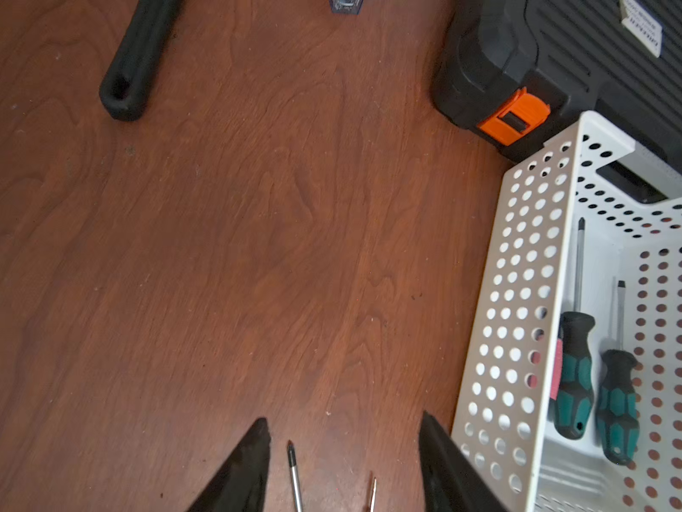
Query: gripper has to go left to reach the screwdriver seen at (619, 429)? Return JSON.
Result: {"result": false}
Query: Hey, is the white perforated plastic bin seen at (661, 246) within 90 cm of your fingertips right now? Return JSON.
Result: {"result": true}
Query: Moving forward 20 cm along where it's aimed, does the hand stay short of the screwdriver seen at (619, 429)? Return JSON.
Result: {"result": false}
